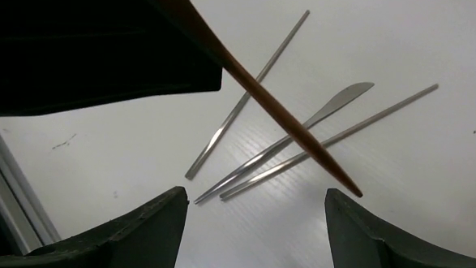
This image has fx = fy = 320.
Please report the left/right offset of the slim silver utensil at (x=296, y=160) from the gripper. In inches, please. Right by 1.3 in
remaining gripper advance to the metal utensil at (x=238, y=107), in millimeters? 183 mm
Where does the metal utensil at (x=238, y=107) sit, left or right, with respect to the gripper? Left
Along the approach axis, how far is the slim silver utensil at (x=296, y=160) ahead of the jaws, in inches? 4.5 in
